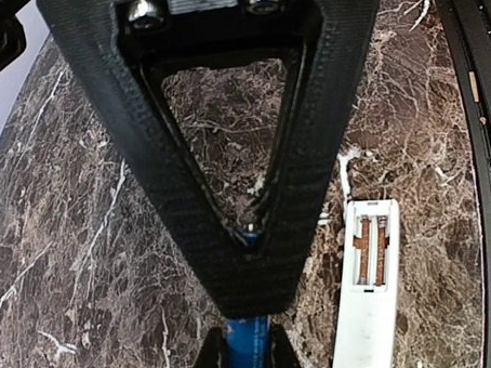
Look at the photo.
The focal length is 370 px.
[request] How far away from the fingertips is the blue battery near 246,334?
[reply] Roughly 1.9 centimetres.
